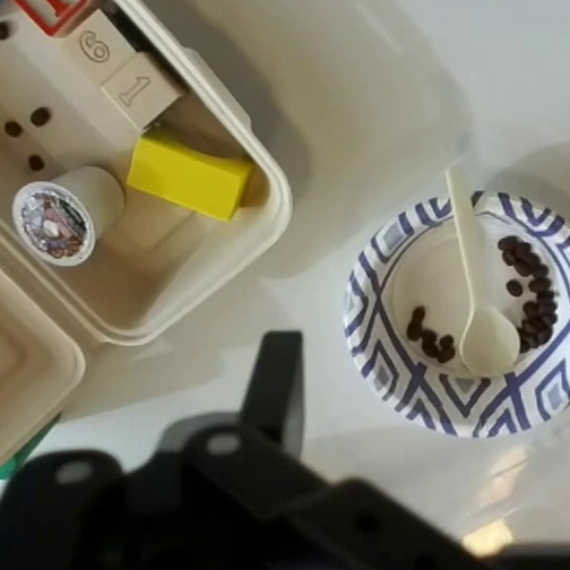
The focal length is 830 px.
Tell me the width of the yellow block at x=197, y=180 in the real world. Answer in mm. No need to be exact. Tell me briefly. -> I'd estimate 31mm.
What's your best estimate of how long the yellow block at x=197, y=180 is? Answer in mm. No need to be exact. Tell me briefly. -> Around 63mm long.
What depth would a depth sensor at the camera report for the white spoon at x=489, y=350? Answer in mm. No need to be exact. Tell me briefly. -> The white spoon at x=489, y=350 sits about 500mm away.
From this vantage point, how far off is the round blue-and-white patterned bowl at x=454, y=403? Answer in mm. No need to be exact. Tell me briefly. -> I'd say 502mm.
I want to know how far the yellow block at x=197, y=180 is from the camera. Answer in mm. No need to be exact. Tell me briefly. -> I'd say 458mm.
